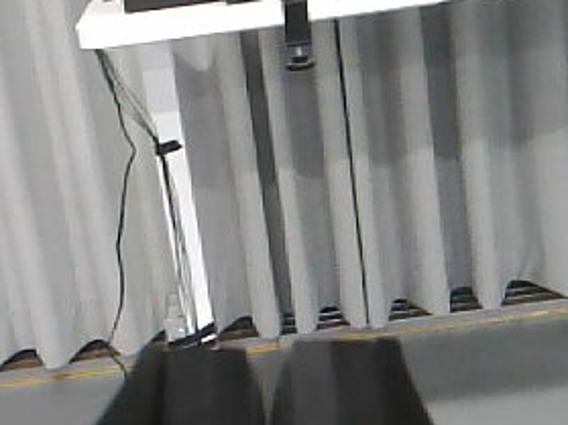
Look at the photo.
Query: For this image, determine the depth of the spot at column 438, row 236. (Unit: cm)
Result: 205.3
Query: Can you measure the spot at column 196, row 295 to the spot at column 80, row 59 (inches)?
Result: 23.2
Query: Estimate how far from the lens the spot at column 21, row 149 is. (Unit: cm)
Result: 194.1
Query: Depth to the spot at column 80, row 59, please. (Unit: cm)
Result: 188.1
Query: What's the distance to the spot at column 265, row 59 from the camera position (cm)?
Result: 188.9
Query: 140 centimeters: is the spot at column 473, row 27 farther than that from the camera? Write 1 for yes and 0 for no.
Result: 1
